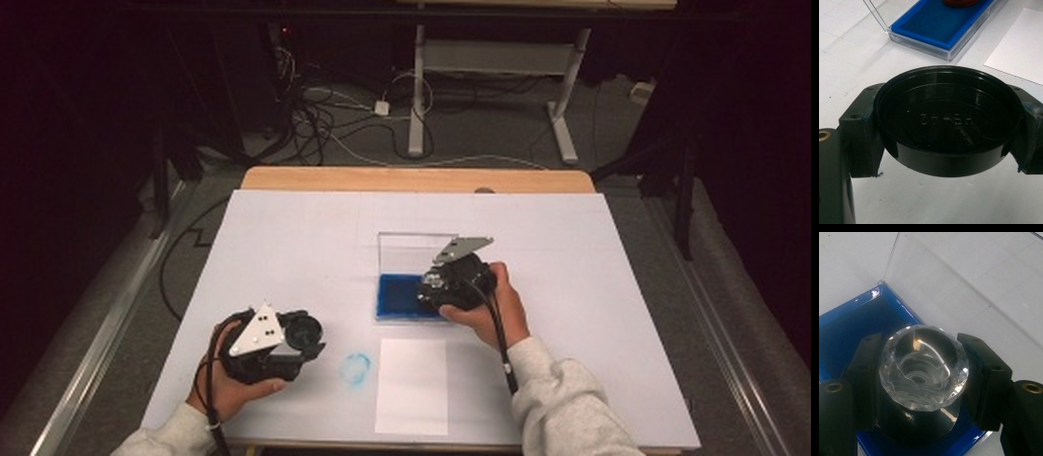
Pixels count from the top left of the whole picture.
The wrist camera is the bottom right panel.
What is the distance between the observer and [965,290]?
21.3 centimetres

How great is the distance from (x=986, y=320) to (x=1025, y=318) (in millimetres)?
36

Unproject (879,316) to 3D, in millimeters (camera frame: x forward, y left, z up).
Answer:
(165, 40, 21)

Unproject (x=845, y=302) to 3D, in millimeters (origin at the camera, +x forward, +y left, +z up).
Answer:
(184, 74, 36)

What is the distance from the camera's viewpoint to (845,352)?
14.6 cm

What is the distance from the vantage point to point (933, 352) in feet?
0.292

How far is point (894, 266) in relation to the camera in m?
0.214

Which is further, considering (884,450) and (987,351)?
(884,450)

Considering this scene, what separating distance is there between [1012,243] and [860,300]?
0.619 ft

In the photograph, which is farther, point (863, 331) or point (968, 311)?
point (968, 311)

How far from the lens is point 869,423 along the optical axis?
76 mm

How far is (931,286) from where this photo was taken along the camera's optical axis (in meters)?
0.209

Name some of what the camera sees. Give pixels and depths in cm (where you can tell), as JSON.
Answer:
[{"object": "blue-lined case", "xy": [834, 340], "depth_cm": 14.9}, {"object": "clear glass lens", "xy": [922, 366]}]

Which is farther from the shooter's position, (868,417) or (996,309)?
(996,309)

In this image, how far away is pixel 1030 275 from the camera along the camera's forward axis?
0.781 feet

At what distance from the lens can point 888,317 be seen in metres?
0.166

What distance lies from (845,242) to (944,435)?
0.698 ft

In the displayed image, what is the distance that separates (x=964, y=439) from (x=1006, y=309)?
126 mm
